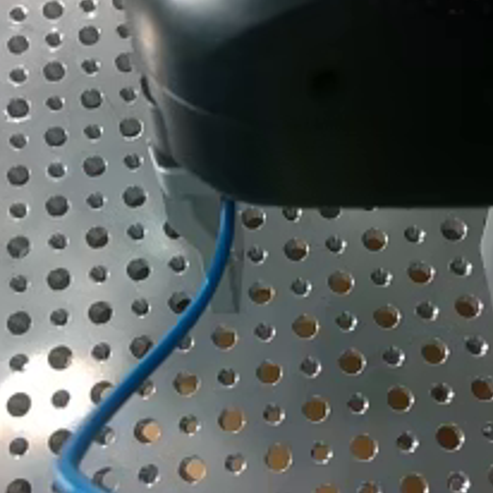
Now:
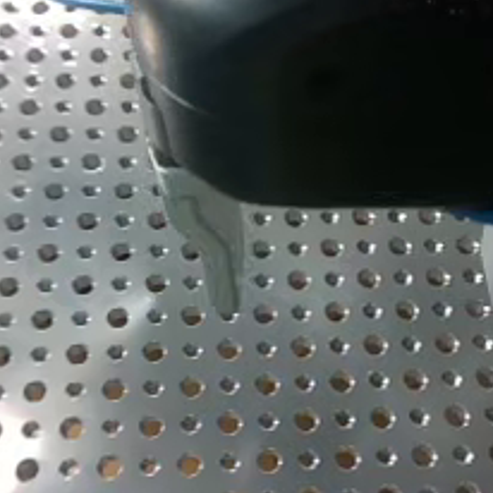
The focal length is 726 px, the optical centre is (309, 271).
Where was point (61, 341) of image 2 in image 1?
[124, 334]
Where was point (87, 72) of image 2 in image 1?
[112, 22]
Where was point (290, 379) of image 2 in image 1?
[380, 355]
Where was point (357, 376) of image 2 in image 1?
[456, 345]
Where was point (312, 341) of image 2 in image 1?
[400, 309]
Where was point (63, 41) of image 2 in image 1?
out of view
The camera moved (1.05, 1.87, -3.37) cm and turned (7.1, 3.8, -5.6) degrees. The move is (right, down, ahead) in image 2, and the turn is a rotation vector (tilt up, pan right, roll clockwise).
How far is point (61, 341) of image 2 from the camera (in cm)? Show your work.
In image 1: (124, 334)
Lens distortion: small
Without the rotation = (124, 334) rotated by (-7.1, -3.8, 5.6) degrees = (58, 407)
Shift in y = 407 − 341 = 66 px
Pixels from centre = 407 − 271 = 136 px
Depth = (focal length × move down − pixels from centre × move ahead) / shift = (726 × 1.87 − 136 × (-3.37)) / 66 = (1357.62 − (-458.32)) / 66 = 1815.94 / 66 = 27.5 cm
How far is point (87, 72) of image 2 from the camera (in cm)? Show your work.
In image 1: (112, 22)
Lens distortion: small
Without the rotation = (112, 22) rotated by (-7.1, -3.8, 5.6) degrees = (88, 95)
Shift in y = 95 − 72 = 23 px
Pixels from centre = 95 − 271 = -176 px
Depth = (focal length × move down − pixels from centre × move ahead) / shift = (726 × 1.87 − (-176) × (-3.37)) / 23 = (1357.62 − 593.12) / 23 = 764.5 / 23 = 33.2 cm
